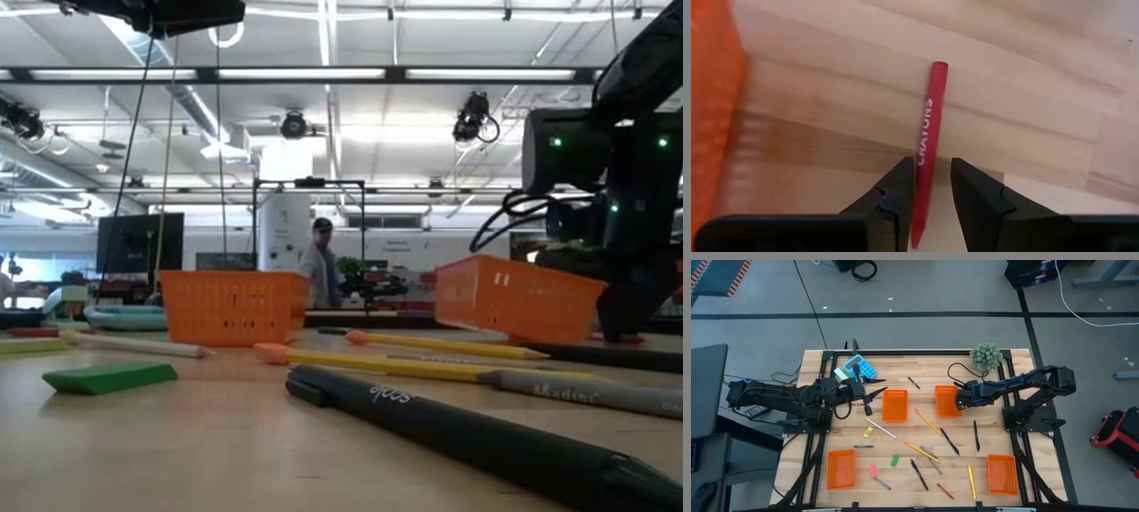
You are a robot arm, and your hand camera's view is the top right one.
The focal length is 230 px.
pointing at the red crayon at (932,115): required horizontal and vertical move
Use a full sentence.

Lining the jaws up with the red crayon at (932,115) requires a translation of 0.1 in to the left and 0.9 in up.

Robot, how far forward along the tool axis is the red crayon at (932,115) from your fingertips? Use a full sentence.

Ignoring sideways offset, the red crayon at (932,115) is ahead of the fingertips along the gripper's pointing direction by 0.5 in.

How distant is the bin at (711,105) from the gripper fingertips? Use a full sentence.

From the end effector fingertips to the bin at (711,105) it is 3.6 in.

